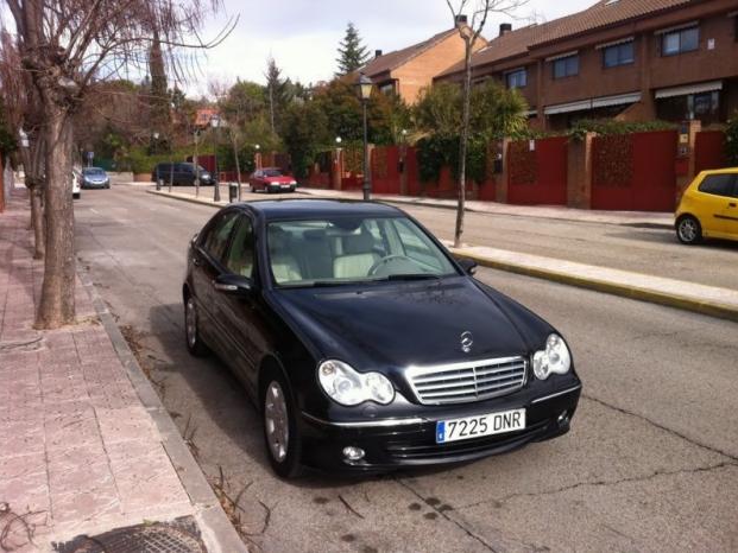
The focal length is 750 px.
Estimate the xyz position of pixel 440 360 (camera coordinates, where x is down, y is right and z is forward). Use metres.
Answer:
(0.42, 0.36, 3.76)

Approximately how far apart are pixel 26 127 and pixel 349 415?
13631mm

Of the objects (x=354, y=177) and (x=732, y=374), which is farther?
(x=354, y=177)

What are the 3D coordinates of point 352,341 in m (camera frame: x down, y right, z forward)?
(0.34, -0.09, 3.89)

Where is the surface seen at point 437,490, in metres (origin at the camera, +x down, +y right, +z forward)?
(1.13, 0.36, 3.94)

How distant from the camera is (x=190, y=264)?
689 centimetres

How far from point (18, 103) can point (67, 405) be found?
824cm

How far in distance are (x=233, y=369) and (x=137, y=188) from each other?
2046 inches

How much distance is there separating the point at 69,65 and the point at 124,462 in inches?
180

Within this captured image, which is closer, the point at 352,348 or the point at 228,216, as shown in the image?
the point at 352,348

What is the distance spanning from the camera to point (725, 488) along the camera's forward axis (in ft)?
12.8

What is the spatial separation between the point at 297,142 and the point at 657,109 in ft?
78.0

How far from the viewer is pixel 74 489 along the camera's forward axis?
3772mm

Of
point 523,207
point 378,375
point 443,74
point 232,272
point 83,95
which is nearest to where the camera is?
point 378,375

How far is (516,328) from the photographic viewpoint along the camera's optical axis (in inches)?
165

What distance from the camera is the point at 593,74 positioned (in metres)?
37.6

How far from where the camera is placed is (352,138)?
5256cm

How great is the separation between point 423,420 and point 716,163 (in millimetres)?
20471

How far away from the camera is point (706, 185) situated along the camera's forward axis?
14758 millimetres

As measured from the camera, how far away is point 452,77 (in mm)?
51187

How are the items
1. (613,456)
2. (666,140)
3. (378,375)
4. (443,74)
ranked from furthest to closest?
(443,74)
(666,140)
(613,456)
(378,375)

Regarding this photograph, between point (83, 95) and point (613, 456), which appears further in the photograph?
point (83, 95)

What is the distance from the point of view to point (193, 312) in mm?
6707
